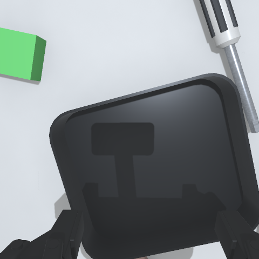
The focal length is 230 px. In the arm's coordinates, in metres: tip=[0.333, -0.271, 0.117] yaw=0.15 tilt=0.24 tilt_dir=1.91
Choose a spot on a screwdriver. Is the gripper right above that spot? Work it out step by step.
Screwdriver: at (226, 40)
Going straight down, the gripper lands at: (146, 172)
Gap right in the image ≈ 0.055 m
Gap up in the image ≈ 0.103 m
Image right, in the arm's axes = (cos(yaw), sin(yaw)) = (cos(0.15), sin(0.15)) = (0.989, 0.149)
Image up, in the arm's axes = (-sin(yaw), cos(yaw)) = (-0.149, 0.989)
Move = gap right × image right + gap up × image up = 0.055 × (0.989, 0.149) + 0.103 × (-0.149, 0.989) = (0.039, 0.110) m
New position = tip + move = (0.333, -0.271) + (0.039, 0.110) = (0.372, -0.161) m
Distance to move = √(0.039² + 0.110²) = 0.117 m
Lined up (within 0.02 m)? 0.117 ≥ 0.02, so no
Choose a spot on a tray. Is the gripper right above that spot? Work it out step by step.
Tray: at (157, 166)
Going straight down, the gripper lands at: (146, 172)
Gap right in the image ≈ 0.010 m
Gap up in the image ≈ 0.005 m
Image right, in the arm's axes = (cos(yaw), sin(yaw)) = (cos(0.15), sin(0.15)) = (0.989, 0.149)
Image up, in the arm's axes = (-sin(yaw), cos(yaw)) = (-0.149, 0.989)
Move = gap right × image right + gap up × image up = 0.010 × (0.989, 0.149) + 0.005 × (-0.149, 0.989) = (0.009, 0.006) m
New position = tip + move = (0.333, -0.271) + (0.009, 0.006) = (0.342, -0.265) m
Distance to move = √(0.009² + 0.006²) = 0.011 m
Lined up (within 0.02 m)? 0.011 < 0.02, so yes
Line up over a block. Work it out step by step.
Block: at (7, 52)
Going straight down, the gripper lands at: (146, 172)
Gap right in the image ≈ -0.105 m
Gap up in the image ≈ 0.096 m
Image right, in the arm's axes = (cos(yaw), sin(yaw)) = (cos(0.15), sin(0.15)) = (0.989, 0.149)
Image up, in the arm's axes = (-sin(yaw), cos(yaw)) = (-0.149, 0.989)
Move = gap right × image right + gap up × image up = -0.105 × (0.989, 0.149) + 0.096 × (-0.149, 0.989) = (-0.118, 0.079) m
New position = tip + move = (0.333, -0.271) + (-0.118, 0.079) = (0.215, -0.192) m
Distance to move = √((-0.118)² + 0.079²) = 0.142 m
Lined up before moving (within 0.02 m)? 0.142 ≥ 0.02, so no
